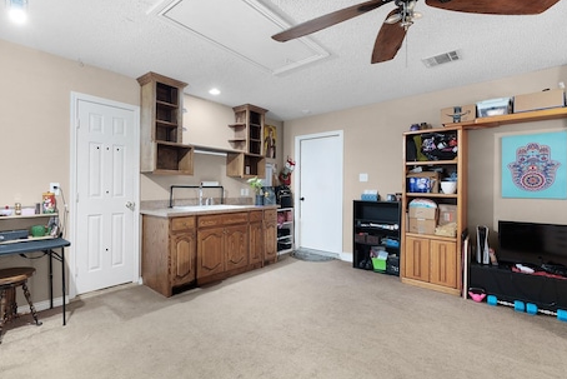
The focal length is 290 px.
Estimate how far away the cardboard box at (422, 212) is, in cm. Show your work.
Edges: (408, 211), (437, 212)
True size ≈ 37.0 cm
Size in pixels = √((437 - 408)² + (212 - 211)²) = 29 px
Distance from the camera = focal length × true size / size in pixels = 290 × 37.0 / 29 = 370.0 cm
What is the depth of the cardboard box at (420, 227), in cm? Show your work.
Edges: (408, 225), (435, 228)
True size ≈ 35.4 cm
Size in pixels = √((435 - 408)² + (228 - 225)²) = 27 px
Distance from the camera = focal length × true size / size in pixels = 290 × 35.4 / 27 = 380.2 cm
